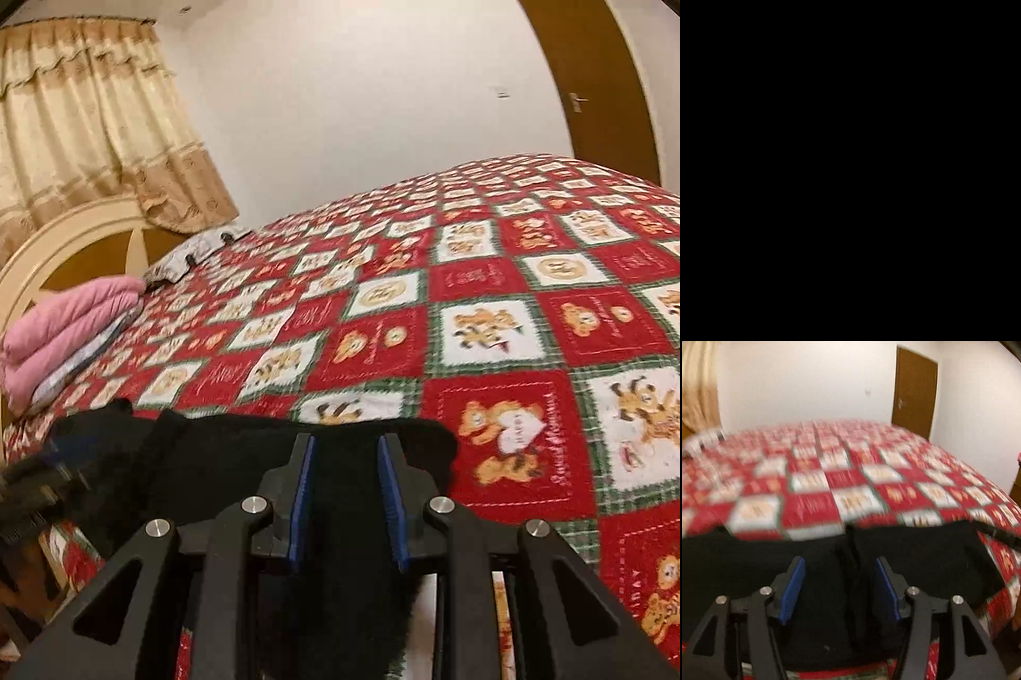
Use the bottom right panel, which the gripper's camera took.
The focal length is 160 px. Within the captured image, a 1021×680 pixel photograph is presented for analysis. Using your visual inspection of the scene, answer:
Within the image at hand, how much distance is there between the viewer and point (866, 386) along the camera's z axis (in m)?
1.850

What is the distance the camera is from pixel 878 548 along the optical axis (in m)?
0.168

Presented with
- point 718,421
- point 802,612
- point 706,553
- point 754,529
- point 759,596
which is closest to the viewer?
point 759,596

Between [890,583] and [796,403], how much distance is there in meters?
2.325

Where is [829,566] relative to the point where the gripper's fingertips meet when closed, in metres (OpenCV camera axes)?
(-0.011, 0.013, 0.021)

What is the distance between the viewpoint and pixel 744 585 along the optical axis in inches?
4.63

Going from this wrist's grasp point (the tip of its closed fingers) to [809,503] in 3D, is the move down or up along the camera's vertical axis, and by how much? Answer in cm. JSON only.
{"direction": "up", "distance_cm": 5.4}

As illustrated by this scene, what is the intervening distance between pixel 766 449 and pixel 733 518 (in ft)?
1.414

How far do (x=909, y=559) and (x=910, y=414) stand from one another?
285.7 centimetres

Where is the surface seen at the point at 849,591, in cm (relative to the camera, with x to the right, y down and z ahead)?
(-0.1, 7.3, 13.0)

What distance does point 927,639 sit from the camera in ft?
0.133

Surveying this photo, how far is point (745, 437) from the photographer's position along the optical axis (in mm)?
835

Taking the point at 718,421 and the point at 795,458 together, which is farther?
the point at 718,421

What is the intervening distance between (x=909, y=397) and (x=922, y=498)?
8.841ft

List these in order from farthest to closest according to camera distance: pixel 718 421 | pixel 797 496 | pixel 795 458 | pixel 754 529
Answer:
pixel 718 421 > pixel 795 458 > pixel 797 496 > pixel 754 529

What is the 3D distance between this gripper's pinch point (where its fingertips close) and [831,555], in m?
0.033

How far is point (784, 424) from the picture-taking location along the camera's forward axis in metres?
1.815

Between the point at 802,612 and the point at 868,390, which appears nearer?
the point at 802,612

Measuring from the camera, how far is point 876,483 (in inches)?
13.27

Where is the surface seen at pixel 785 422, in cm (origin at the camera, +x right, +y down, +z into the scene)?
(-87.3, -121.4, 180.6)

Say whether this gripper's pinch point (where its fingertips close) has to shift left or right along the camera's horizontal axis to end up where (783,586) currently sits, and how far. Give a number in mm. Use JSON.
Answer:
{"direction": "left", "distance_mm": 27}

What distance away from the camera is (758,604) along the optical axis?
0.056 metres

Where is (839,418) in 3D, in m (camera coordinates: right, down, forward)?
(-0.155, -1.337, 2.050)

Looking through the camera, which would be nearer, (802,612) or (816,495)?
(802,612)

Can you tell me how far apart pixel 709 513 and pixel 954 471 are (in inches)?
28.36

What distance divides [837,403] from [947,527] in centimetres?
232.8

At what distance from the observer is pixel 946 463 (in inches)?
21.83
